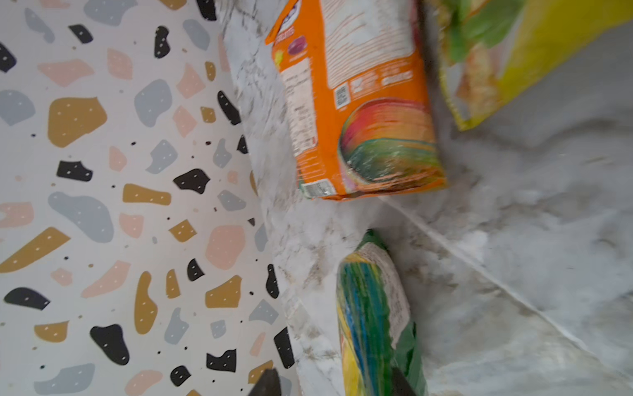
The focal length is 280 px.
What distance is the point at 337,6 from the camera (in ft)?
0.609

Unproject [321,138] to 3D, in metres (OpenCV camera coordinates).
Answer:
(0.004, -0.038, 0.205)

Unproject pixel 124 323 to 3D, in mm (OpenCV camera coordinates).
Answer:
(-218, 135, 319)

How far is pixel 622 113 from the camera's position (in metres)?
0.111

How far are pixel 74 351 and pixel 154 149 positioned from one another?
22.4 cm

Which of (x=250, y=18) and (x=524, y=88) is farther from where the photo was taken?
(x=250, y=18)

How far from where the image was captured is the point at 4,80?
12.04 inches

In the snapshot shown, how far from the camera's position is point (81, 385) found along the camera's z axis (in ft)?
0.948

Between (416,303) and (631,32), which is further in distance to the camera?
(416,303)

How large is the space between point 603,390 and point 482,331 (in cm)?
5.7

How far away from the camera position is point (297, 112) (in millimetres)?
220

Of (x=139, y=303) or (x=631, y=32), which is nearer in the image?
(x=631, y=32)

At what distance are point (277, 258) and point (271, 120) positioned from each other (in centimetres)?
15.5

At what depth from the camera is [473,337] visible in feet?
0.549

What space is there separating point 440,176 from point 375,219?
7.0 centimetres

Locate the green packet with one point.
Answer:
(370, 310)

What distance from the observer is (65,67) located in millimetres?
336

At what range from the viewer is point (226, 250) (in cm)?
39.8
